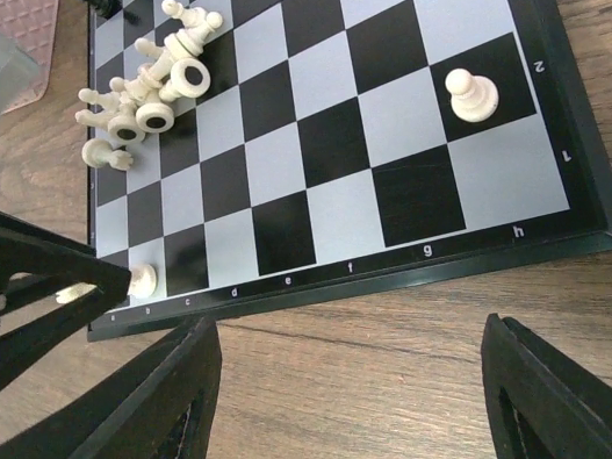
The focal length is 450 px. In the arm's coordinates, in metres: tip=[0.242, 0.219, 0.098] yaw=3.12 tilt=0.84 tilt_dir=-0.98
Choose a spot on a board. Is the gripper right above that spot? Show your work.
Board: pixel (339, 142)
Where the gripper would land: (475, 319)
Gap right in the image ≈ -0.047 m
Gap up in the image ≈ 0.070 m
Image right, in the arm's axes = (cos(yaw), sin(yaw)) = (cos(3.12), sin(3.12)) = (-1.000, 0.022)
Image up, in the arm's axes = (-sin(yaw), cos(yaw)) = (-0.022, -1.000)
Move = gap right × image right + gap up × image up = -0.047 × (-1.000, 0.022) + 0.070 × (-0.022, -1.000) = (0.045, -0.071) m
Goal = tip + move = (0.242, 0.219) + (0.045, -0.071) = (0.287, 0.148) m
Distance to move = √(0.045² + (-0.071)²) = 0.084 m
Lined up (within 0.02 m)? 0.084 ≥ 0.02, so no
